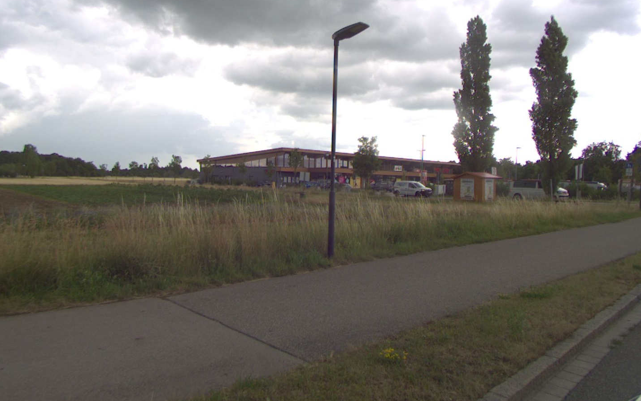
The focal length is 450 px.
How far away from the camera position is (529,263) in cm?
849

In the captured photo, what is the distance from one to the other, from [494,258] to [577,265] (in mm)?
1342

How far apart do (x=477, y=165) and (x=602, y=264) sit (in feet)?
125

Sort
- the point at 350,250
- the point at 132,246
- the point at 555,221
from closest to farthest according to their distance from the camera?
the point at 132,246 < the point at 350,250 < the point at 555,221

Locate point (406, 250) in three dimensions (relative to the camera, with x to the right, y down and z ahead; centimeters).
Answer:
(178, 101, 966)

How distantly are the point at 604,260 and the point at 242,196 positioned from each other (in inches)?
1198

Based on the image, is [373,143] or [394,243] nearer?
[394,243]

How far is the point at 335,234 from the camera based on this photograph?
375 inches

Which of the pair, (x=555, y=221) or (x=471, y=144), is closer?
(x=555, y=221)

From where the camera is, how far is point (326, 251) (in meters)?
8.43

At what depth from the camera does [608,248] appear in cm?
1080

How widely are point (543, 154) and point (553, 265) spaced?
115ft

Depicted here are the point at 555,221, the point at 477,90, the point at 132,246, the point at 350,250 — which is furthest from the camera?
the point at 477,90

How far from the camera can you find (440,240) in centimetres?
1114

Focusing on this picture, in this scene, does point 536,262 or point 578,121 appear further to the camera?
point 578,121

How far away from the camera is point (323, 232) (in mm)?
8774

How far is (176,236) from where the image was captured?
699 cm

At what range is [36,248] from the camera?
5532 mm

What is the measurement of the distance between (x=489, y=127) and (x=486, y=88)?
12.2 ft

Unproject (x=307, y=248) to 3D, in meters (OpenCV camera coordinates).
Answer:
(-0.26, 0.86, 8.31)

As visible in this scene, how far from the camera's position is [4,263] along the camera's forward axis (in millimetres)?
5257

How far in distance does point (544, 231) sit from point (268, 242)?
398 inches

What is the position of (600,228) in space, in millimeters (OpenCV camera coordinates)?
(9141, 881, 15583)
